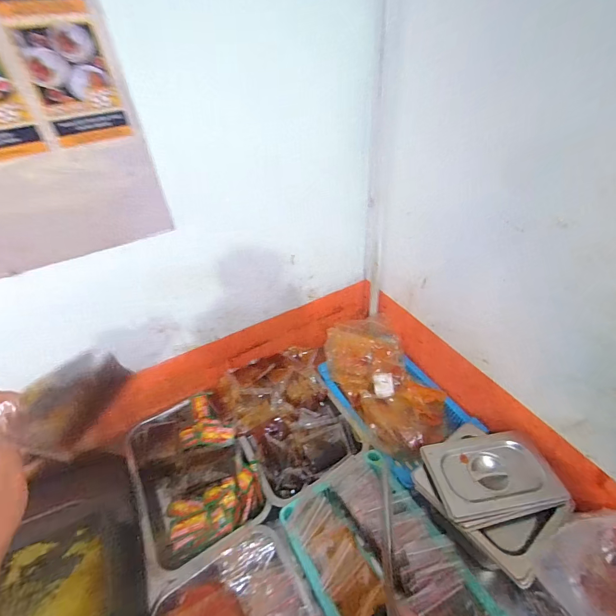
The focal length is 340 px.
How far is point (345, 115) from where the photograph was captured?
1.929 ft

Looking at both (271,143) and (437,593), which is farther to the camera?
(271,143)

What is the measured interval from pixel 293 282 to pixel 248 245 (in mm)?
132

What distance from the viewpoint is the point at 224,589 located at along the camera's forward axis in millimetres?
500

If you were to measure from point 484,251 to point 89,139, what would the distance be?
0.565 metres

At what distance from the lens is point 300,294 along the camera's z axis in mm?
752

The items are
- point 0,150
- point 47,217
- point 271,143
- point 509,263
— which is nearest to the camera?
point 0,150

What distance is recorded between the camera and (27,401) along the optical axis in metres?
0.246

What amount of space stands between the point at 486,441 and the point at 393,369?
0.744 feet

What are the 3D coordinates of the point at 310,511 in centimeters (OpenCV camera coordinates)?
(0.4, 32.5, 55.0)

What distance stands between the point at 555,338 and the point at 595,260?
126mm

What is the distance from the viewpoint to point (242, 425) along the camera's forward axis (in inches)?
26.36

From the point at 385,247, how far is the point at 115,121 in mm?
490

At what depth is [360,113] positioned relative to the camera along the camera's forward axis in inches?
23.26

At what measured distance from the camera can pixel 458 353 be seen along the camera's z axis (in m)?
0.653

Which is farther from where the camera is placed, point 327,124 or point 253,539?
point 327,124

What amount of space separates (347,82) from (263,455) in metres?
0.664

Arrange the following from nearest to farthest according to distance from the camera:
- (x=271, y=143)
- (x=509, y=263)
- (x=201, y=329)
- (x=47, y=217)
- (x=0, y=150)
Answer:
1. (x=0, y=150)
2. (x=47, y=217)
3. (x=509, y=263)
4. (x=271, y=143)
5. (x=201, y=329)

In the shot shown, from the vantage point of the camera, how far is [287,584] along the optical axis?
49.2 cm

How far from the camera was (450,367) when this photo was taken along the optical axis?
680 millimetres

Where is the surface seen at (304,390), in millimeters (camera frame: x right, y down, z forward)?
(-8, 174, 722)

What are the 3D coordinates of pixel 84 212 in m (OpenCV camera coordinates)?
(-0.303, -0.130, 0.467)
